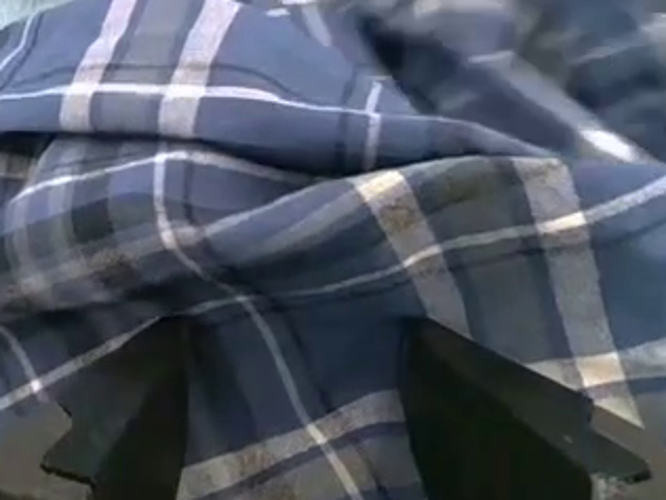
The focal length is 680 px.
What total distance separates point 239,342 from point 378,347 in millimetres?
21

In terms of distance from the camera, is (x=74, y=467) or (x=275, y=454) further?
(x=275, y=454)

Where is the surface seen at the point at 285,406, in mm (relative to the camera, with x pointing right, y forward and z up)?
(-7, 102, -23)

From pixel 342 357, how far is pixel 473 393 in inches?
1.01

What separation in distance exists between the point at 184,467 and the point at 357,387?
0.093 ft

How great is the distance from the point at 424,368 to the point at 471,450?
0.048ft

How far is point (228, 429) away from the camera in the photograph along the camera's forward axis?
10.1 centimetres

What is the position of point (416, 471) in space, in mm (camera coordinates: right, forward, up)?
(12, 103, -32)

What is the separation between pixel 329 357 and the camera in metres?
0.103

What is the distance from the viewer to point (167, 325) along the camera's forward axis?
0.320ft

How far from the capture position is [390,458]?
103 mm

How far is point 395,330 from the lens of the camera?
10.7cm

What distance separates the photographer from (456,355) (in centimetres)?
9.0

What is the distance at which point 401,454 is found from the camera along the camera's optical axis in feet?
0.340

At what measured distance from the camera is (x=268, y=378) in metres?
0.101

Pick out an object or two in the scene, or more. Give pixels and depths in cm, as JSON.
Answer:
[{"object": "plaid shirt", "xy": [275, 425], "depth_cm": 10.1}]
